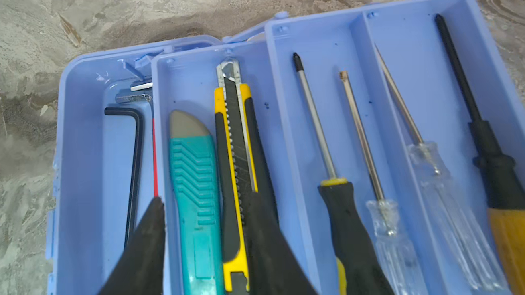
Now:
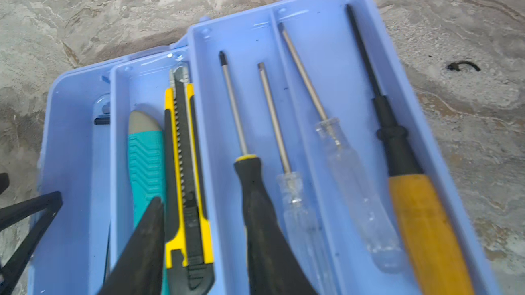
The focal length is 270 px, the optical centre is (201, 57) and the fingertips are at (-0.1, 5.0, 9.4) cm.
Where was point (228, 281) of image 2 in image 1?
out of view
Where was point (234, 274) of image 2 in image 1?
out of view
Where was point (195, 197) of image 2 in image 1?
[257, 214]
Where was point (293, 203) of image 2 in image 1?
[389, 235]
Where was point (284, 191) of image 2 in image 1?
[377, 220]
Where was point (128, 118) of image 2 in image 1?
[170, 119]
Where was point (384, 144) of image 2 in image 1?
[482, 172]
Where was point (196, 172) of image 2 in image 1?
[256, 186]
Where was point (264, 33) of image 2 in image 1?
[345, 37]
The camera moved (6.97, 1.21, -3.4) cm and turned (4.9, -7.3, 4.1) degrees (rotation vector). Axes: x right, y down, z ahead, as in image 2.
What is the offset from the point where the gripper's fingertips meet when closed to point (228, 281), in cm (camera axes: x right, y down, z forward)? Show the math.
Same point in image 1: out of view, so can't triangulate
Depth by eye ≈ 14.4 cm
Right of the camera ≈ 1.5 cm
Down from the camera ≈ 11.3 cm
From the fingertips = (right, down, depth) - fingertips = (1.5, 11.3, 14.4) - (-0.1, 5.0, 9.4) = (1.6, 6.3, 5.0) cm
Between the fingers? no
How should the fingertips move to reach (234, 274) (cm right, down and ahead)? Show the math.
Same point in image 1: out of view, so can't triangulate
Depth by eye ≈ 15.2 cm
Right of the camera ≈ 1.9 cm
Down from the camera ≈ 11.5 cm
From the fingertips = (right, down, depth) - fingertips = (1.9, 11.5, 15.2) - (-0.1, 5.0, 9.4) = (2.0, 6.5, 5.8) cm
Between the fingers? no
